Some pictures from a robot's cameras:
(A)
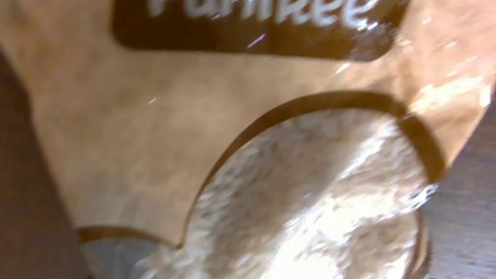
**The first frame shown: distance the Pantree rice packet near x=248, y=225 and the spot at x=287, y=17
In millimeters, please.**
around 53 millimetres

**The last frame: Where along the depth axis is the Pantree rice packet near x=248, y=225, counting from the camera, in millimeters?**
around 103 millimetres

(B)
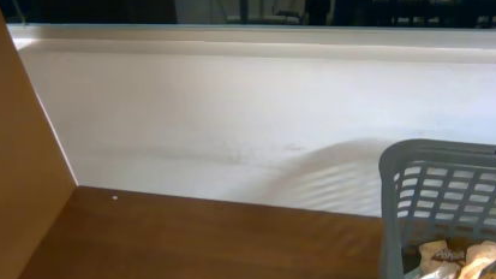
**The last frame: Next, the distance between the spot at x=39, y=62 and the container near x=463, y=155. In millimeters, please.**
around 739 millimetres

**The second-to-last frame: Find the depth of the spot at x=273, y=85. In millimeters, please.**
around 100 millimetres

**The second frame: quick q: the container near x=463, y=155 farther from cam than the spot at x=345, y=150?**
no

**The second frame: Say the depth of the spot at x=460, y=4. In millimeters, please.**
around 626 millimetres

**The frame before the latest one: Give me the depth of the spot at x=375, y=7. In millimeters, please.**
around 95 millimetres

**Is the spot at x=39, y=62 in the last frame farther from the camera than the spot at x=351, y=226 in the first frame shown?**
yes

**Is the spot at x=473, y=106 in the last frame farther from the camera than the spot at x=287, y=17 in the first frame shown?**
yes

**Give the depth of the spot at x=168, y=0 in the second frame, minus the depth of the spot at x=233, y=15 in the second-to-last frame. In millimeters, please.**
600 millimetres

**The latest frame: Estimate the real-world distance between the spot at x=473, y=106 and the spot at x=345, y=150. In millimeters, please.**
around 214 millimetres

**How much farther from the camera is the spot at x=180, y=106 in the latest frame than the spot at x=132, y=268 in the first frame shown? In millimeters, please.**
636 millimetres

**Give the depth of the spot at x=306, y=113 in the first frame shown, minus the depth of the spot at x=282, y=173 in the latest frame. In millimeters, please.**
-693 millimetres

